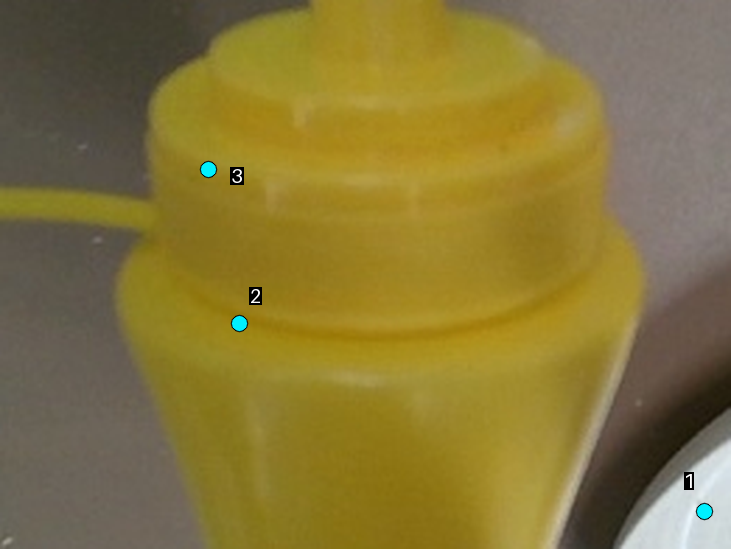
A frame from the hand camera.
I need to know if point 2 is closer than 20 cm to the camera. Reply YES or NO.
YES
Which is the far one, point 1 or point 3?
Point 1
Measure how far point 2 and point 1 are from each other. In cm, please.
About 23.9 cm
